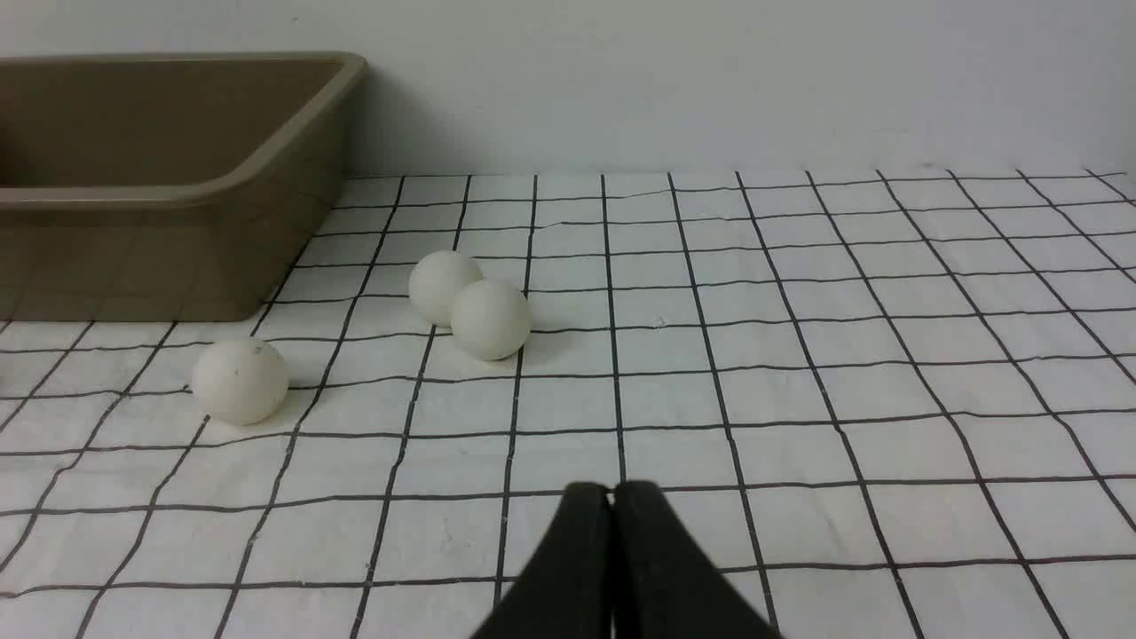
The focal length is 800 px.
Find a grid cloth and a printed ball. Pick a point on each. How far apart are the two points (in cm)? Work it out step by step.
Grid cloth: pixel (830, 349), depth ≈ 40.5 cm
Printed ball: pixel (447, 272), depth ≈ 42.2 cm
Offset across the image ≈ 19.9 cm
Depth offset = 42.2 − 40.5 = 1.7 cm
Total distance = √(offset across the image² + depth offset²) = √(19.9² + 1.7²) = 20.0 cm
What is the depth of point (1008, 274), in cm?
45.6
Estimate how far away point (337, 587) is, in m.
0.30
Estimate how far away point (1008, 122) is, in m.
0.56
